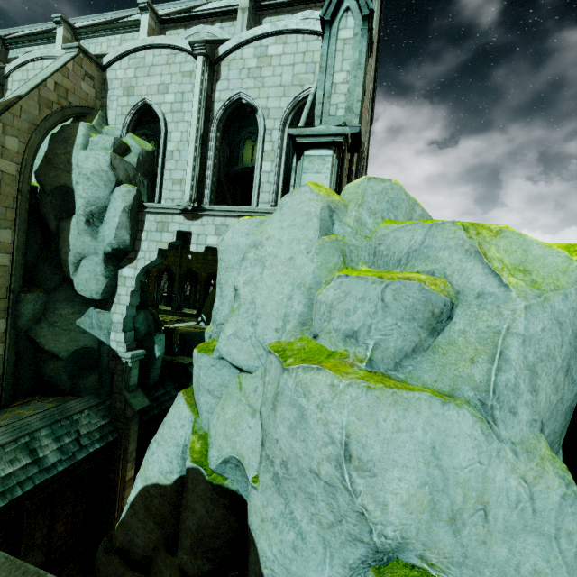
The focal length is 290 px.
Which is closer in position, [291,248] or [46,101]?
[291,248]

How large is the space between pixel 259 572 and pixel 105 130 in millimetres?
16110

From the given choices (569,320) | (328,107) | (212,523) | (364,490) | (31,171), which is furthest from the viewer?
(31,171)

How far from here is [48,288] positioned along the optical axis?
465 inches

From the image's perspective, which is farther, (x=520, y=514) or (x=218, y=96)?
(x=218, y=96)

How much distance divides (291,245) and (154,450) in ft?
16.7

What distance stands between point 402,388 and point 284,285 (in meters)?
2.64

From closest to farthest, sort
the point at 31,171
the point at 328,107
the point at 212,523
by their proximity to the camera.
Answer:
the point at 212,523 → the point at 328,107 → the point at 31,171

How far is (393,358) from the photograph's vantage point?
11.2 ft

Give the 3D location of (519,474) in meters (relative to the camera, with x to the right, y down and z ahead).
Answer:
(2.30, 1.85, 2.87)

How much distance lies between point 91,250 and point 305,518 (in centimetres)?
1280

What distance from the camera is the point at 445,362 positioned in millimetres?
3305

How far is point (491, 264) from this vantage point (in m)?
3.35

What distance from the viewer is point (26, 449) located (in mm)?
9781

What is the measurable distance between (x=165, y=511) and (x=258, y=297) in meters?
4.66

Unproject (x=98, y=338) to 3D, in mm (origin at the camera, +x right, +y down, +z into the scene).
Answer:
(-8372, 2207, 12727)

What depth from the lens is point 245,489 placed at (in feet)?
16.4

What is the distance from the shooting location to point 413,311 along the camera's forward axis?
336 centimetres

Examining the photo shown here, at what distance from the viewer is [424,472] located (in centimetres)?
280

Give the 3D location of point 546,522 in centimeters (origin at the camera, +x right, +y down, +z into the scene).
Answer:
(253, 229, 282)

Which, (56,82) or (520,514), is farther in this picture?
(56,82)

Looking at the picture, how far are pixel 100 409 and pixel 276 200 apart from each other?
1176 centimetres

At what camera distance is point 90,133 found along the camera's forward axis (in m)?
12.3
